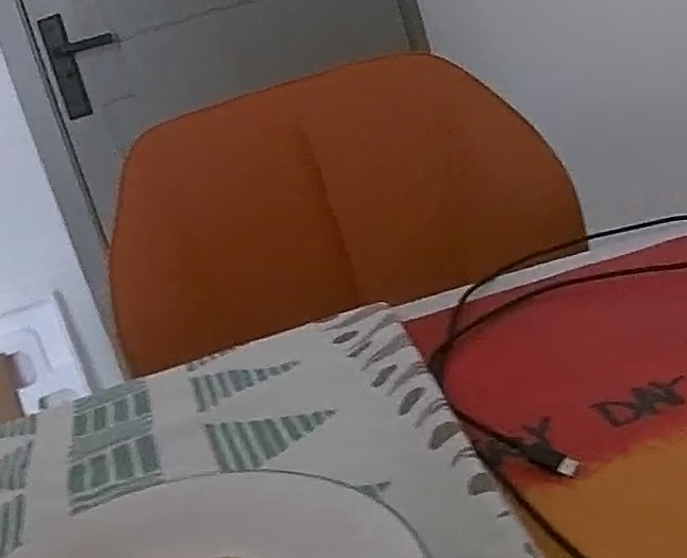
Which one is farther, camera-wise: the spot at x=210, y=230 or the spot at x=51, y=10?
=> spot at x=51, y=10
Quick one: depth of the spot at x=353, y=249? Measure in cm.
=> 82
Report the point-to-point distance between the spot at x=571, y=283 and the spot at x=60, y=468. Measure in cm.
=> 36
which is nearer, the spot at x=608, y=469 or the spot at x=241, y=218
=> spot at x=608, y=469
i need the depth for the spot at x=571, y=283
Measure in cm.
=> 54
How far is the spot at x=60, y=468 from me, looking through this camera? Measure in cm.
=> 45
